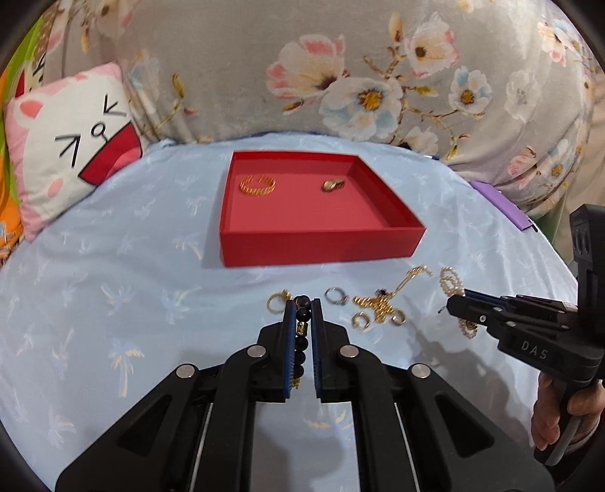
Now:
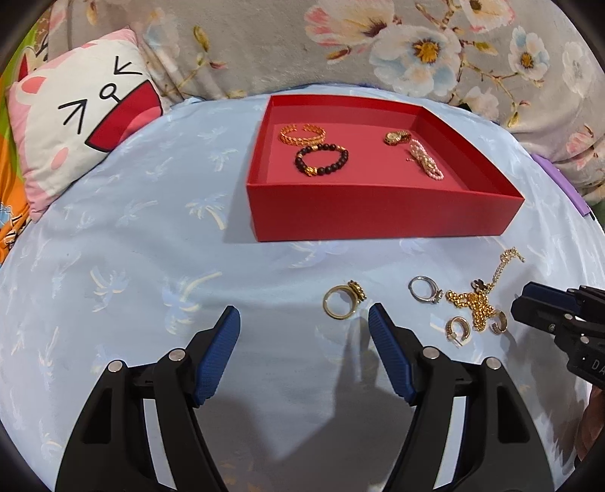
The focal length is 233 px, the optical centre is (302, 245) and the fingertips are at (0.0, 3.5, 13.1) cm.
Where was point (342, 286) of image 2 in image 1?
[278, 293]
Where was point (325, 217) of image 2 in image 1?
[267, 253]
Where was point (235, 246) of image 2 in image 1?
[210, 271]
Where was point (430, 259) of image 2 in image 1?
[343, 276]
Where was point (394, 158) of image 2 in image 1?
[327, 203]
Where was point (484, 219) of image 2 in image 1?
[394, 246]
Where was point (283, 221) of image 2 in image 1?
[241, 255]
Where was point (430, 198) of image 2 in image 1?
[348, 236]
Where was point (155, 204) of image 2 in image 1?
[147, 238]
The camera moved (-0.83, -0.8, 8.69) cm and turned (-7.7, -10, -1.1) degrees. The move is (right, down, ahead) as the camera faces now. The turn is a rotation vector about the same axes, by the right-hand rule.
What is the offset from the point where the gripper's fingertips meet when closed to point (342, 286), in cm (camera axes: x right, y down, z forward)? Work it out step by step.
Match in image 1: (278, 293)
Lens distortion: small
Corrected for the turn = (278, 293) rotated by (7.7, 10, 1.1) degrees = (318, 261)
Parallax in y = 261 − 286 = -25 px
Pixels from centre = 261 − 245 = 16 px
Depth = (focal length × move down − pixels from centre × move ahead) / parallax = (233 × (-0.8) − 16 × 8.69) / (-25) = (-186.4 − 139.04) / (-25) = -325.44 / (-25) = 13.0 cm
Right of the camera = (x − centre x) × depth / focal length = (342 − 302) × 13.0 / 233 = 2.2 cm
Down from the camera = (y − centre y) × depth / focal length = (286 − 245) × 13.0 / 233 = 2.3 cm
From the fingertips = (right, down, depth) − fingertips = (2.2, 2.3, 13.0) − (0.0, 3.5, 13.1) = (2.2, -1.2, -0.1) cm
If I closed now, would that point be between the fingertips? maybe
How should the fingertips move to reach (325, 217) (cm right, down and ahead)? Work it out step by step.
Match in image 1: (267, 253)
Lens distortion: too large to triangulate
Depth ≈ 14.7 cm
Right of the camera = (x − centre x) × depth / focal length = (325 − 302) × 14.7 / 233 = 1.5 cm
Down from the camera = (y − centre y) × depth / focal length = (217 − 245) × 14.7 / 233 = -1.8 cm
From the fingertips = (right, down, depth) − fingertips = (1.5, -1.8, 14.7) − (0.0, 3.5, 13.1) = (1.5, -5.3, 1.6) cm
If I closed now, would that point be between the fingertips? no
